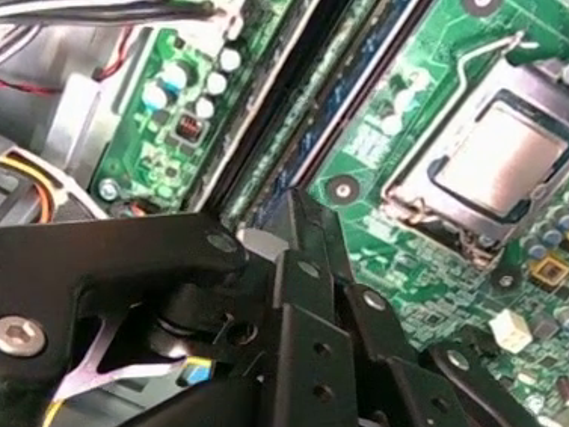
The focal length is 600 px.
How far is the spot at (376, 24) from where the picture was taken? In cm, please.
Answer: 18.7 centimeters.
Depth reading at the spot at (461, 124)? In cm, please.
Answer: 20.1 centimeters.
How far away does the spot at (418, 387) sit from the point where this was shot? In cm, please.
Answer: 9.7 centimeters.
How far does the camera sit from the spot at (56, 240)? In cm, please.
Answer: 9.3 centimeters.
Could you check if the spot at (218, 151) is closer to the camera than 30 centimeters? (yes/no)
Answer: Yes.
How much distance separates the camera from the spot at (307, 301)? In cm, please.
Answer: 11.3 centimeters.
